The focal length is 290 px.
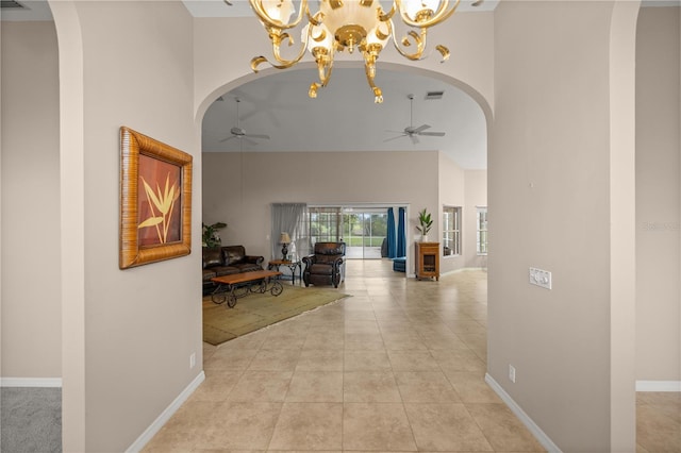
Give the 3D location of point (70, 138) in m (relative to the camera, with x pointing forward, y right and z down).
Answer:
(1.44, -1.35, -0.44)

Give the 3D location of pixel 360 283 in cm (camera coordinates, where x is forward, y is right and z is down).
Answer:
(725, 50, 144)

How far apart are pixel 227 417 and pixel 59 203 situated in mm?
2361

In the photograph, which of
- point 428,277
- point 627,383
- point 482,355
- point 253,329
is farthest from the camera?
point 428,277

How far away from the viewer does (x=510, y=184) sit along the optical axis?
2.23m

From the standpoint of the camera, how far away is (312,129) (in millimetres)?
6508

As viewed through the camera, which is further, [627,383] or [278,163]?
[278,163]

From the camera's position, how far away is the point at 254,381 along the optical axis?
104 inches

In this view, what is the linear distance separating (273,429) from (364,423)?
648 millimetres

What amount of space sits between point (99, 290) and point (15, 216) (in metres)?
1.83

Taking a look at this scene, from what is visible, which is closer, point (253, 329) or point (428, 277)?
point (253, 329)

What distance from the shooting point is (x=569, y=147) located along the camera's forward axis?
1637 millimetres

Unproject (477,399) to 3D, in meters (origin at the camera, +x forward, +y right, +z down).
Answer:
(2.36, 1.13, 1.42)

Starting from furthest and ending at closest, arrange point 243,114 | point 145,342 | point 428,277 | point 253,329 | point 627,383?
point 428,277
point 243,114
point 253,329
point 145,342
point 627,383

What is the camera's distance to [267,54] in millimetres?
2551

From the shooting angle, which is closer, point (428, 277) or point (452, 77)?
point (452, 77)

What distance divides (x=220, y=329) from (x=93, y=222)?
2.84 m

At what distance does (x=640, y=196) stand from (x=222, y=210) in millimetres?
7935

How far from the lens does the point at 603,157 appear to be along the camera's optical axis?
142 centimetres

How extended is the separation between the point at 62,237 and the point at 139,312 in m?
0.65

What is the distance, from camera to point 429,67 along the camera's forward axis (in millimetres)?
2502

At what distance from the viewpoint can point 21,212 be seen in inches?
97.7

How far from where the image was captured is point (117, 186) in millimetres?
1670
